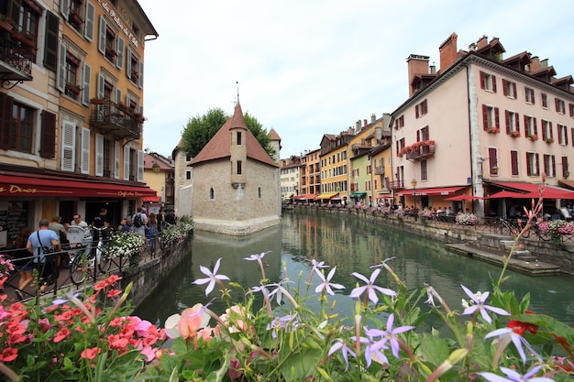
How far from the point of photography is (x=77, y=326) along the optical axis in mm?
1150

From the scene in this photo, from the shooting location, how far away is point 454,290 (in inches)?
362

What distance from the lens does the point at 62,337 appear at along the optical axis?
108 cm

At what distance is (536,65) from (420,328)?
103 ft

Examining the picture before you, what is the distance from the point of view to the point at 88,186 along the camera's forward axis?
9273mm

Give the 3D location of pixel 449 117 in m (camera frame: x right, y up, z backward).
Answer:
(12.32, 5.55, -21.47)

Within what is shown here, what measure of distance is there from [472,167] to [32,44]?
2296 cm

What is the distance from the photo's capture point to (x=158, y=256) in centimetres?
942

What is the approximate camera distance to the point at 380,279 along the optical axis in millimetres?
10148

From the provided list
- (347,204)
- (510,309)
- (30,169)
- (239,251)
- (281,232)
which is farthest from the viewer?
(347,204)

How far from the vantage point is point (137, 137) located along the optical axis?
45.8 ft

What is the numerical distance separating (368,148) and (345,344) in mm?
45743

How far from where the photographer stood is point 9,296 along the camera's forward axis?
17.1ft

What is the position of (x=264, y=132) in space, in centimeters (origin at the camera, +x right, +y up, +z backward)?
(-282, 737, -3562)

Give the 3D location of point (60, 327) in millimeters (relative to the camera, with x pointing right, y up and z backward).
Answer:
(-993, -600, -1246)

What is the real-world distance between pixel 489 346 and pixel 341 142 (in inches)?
2019

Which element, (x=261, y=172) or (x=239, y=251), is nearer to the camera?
(x=239, y=251)

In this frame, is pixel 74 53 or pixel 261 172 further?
pixel 261 172

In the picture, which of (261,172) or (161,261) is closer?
(161,261)

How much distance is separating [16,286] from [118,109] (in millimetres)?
8883

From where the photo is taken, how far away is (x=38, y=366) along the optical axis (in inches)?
37.5

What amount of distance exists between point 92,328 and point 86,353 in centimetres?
8

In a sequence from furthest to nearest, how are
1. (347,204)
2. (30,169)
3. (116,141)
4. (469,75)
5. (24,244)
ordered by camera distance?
(347,204) > (469,75) > (116,141) > (30,169) > (24,244)
